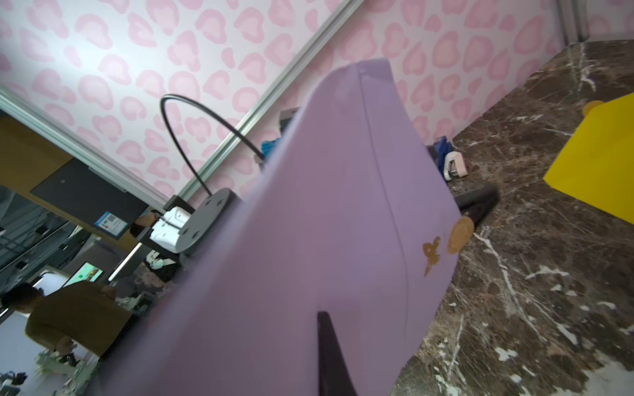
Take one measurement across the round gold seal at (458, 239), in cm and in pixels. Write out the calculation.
Physical size ≈ 2.6 cm
Opposite edges: (451, 254), (469, 218)
Size in the image = sqrt((469 - 451)^2 + (254 - 218)^2) = 40 px
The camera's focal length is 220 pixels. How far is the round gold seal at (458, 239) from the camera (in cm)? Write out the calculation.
Distance from the camera = focal length * physical size / size in the image = 220 * 2.6 / 40 = 14.3 cm
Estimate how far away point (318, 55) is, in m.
0.518
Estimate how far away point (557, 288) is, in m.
0.286
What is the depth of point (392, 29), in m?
0.502
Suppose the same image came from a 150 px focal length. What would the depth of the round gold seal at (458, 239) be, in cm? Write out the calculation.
Distance from the camera = focal length * physical size / size in the image = 150 * 2.6 / 40 = 9.8 cm
